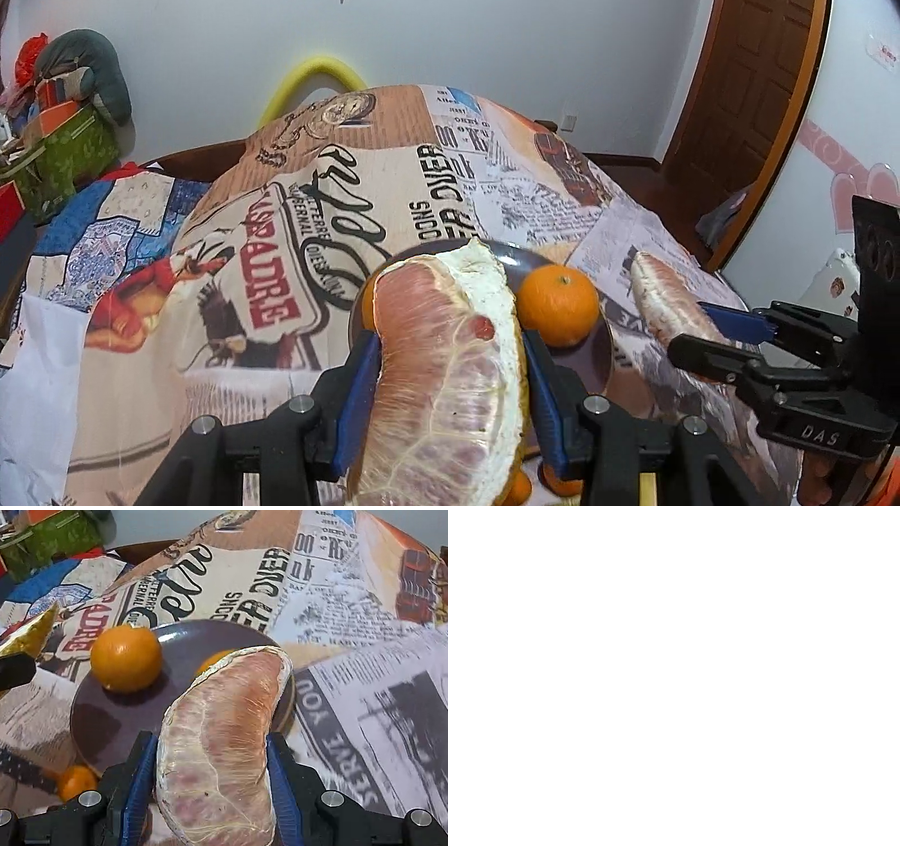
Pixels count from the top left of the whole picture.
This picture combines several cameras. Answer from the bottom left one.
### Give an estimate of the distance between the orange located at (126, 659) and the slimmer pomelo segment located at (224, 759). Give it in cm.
15.9 centimetres

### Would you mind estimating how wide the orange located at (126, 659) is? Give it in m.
It measures about 0.065 metres.

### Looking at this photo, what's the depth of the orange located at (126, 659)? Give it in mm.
I'd estimate 247 millimetres.

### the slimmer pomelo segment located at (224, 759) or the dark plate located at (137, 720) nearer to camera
Should be the slimmer pomelo segment.

